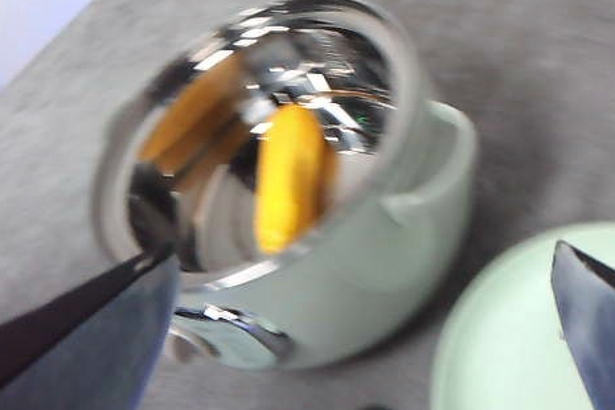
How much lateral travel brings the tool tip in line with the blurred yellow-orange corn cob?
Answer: 5.1 cm to the left
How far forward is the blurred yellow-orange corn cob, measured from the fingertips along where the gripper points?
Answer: About 26.0 cm
